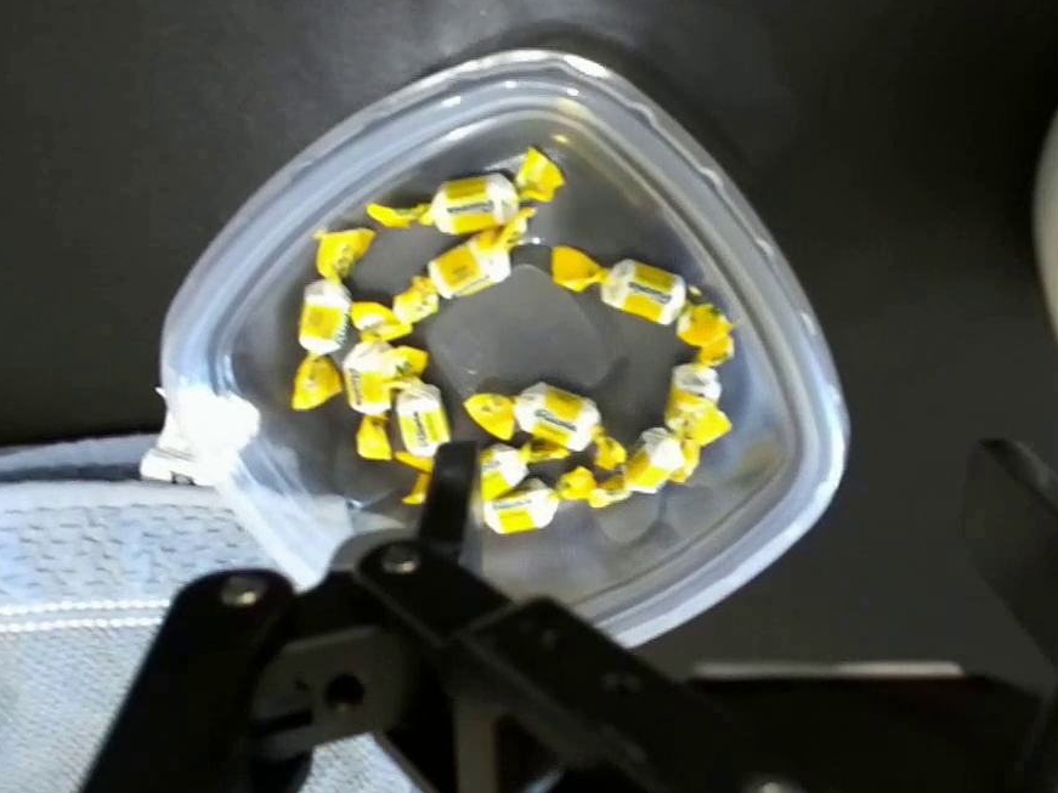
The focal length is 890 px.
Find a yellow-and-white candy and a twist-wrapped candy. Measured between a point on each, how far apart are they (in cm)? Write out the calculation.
Yellow-and-white candy: at (522, 509), depth ≈ 31.4 cm
Twist-wrapped candy: at (474, 205), depth ≈ 27.0 cm
Difference in the image plane ≈ 9.9 cm
Depth difference = 31.4 - 27.0 = 4.4 cm
Total distance = sqrt(difference in the image plane^2 + depth difference^2) = sqrt(9.9^2 + 4.4^2) = 10.8 cm
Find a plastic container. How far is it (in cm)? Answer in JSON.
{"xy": [640, 560], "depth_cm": 32.7}
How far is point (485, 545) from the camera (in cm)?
33.2
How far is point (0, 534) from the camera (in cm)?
31.9
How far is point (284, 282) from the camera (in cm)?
29.6
